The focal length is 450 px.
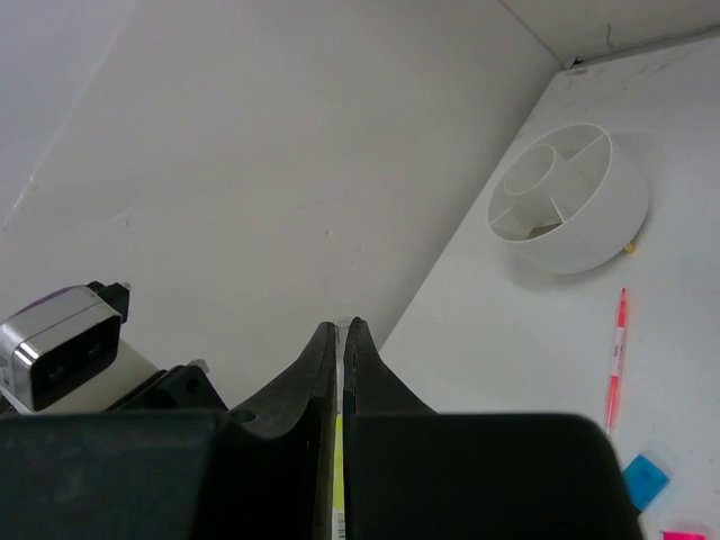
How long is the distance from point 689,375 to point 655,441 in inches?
2.35

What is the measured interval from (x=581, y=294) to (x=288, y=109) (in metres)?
0.463

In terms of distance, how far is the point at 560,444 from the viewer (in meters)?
0.032

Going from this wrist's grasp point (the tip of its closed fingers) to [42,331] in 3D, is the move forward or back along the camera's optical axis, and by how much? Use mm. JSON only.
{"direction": "forward", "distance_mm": 28}

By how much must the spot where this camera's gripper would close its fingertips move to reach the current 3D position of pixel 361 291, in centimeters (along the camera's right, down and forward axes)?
(0.4, 1.3, 59.5)

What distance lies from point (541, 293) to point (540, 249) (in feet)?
0.305

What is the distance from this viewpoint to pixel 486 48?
71.8 cm

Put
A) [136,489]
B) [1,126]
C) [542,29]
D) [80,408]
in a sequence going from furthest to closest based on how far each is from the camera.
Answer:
[542,29], [1,126], [80,408], [136,489]

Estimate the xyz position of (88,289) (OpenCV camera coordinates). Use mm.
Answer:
(-124, 8, 199)

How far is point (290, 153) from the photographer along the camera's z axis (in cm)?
66.1

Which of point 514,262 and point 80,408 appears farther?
point 514,262

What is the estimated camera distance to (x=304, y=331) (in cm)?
72.9

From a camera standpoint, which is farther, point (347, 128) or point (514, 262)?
point (347, 128)

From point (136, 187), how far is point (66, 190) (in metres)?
0.086

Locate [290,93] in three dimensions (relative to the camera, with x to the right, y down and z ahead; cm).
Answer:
(-10.4, -26.0, 64.2)

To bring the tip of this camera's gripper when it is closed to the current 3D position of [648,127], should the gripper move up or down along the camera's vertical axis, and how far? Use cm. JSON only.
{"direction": "up", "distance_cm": 18.8}

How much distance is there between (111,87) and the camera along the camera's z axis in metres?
0.574

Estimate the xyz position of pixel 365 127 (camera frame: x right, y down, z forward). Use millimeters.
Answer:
(4, -224, 686)

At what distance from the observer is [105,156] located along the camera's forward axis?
23.18 inches

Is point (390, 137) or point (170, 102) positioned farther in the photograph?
point (390, 137)

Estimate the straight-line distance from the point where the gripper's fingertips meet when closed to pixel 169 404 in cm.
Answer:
11.7

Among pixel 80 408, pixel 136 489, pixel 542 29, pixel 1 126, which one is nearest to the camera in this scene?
pixel 136 489

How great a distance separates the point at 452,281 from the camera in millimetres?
669

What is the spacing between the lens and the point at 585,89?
640 millimetres

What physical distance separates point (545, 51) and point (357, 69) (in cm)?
33.7

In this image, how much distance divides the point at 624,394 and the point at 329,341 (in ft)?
1.208

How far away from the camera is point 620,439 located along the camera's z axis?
37.1 centimetres
